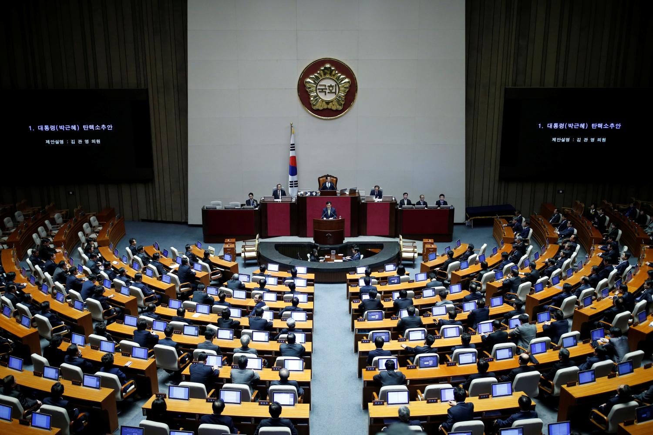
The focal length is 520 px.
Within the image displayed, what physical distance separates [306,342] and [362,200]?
8.16 m

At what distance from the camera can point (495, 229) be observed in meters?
17.2

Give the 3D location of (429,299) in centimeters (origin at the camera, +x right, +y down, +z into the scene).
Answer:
(214, 170, 1066)

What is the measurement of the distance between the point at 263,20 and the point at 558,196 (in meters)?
12.5

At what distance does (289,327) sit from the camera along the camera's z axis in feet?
29.8

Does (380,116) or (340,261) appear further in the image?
(380,116)

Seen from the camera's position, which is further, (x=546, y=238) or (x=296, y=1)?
(x=296, y=1)

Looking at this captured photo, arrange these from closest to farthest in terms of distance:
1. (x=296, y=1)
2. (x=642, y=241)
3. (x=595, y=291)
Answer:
(x=595, y=291) < (x=642, y=241) < (x=296, y=1)

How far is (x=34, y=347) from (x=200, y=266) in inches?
180

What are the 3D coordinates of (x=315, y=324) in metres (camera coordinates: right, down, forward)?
(-0.24, 2.30, 11.04)

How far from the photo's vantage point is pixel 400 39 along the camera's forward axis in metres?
17.8

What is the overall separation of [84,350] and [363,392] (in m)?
4.48

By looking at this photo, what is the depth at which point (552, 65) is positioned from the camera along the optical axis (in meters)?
18.3

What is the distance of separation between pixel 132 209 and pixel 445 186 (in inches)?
462

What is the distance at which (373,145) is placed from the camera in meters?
18.5

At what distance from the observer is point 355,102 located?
18078 mm

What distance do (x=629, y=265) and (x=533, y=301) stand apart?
308 centimetres

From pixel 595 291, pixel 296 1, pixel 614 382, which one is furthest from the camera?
pixel 296 1

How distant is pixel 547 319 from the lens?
9.27 meters

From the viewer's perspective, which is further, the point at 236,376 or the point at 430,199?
the point at 430,199

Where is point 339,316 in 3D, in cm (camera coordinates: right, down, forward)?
(29, 221, 1142)

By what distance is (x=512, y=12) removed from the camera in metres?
18.0

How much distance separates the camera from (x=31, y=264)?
12.0m
